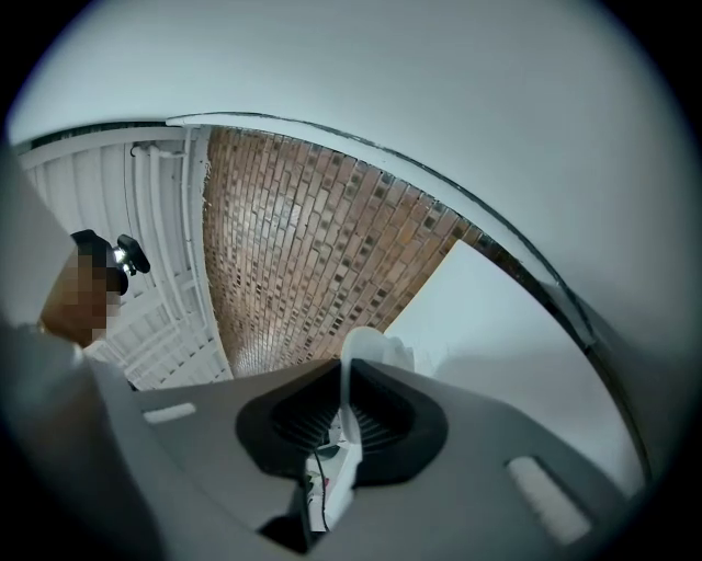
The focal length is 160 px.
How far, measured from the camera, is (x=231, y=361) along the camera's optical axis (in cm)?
246.3

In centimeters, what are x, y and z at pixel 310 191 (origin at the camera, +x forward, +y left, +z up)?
(75.2, 18.7, 42.7)

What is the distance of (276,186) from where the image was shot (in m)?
0.796

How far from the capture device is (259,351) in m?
1.728

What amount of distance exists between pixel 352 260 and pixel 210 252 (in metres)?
1.391

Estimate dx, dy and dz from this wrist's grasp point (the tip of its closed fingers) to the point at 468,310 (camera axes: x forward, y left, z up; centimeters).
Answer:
(21.9, -28.2, -2.3)

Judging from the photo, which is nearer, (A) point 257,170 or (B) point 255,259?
(A) point 257,170

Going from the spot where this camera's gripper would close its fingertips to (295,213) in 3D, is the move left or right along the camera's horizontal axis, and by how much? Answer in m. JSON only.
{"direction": "left", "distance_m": 0.278}

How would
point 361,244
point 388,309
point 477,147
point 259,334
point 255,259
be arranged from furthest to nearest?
point 259,334 → point 255,259 → point 388,309 → point 361,244 → point 477,147

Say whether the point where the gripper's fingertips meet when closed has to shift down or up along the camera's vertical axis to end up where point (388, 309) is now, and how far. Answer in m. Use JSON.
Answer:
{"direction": "down", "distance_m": 0.123}

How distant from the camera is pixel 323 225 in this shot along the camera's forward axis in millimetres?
808

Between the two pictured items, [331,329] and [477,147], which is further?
[331,329]

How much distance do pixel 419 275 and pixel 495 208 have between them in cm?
56.7

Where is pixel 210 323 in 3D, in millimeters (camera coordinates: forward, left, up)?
(1855, 1925, -644)

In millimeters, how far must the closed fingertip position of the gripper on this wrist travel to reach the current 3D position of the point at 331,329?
1053

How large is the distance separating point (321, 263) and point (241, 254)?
2.272 ft

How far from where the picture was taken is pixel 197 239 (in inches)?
47.19

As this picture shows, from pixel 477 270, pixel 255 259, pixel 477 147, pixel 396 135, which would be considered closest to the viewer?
pixel 477 147

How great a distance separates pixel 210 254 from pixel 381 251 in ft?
5.099

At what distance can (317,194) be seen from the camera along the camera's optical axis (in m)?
0.748

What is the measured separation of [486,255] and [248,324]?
1979mm

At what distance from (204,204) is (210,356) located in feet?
10.038

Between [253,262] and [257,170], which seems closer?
[257,170]

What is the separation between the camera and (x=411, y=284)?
2.563 ft

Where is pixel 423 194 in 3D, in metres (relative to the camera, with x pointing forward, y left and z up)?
(0.599, -0.306, 0.339)

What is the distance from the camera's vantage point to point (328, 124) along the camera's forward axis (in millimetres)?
243

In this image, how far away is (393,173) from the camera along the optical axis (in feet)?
1.914
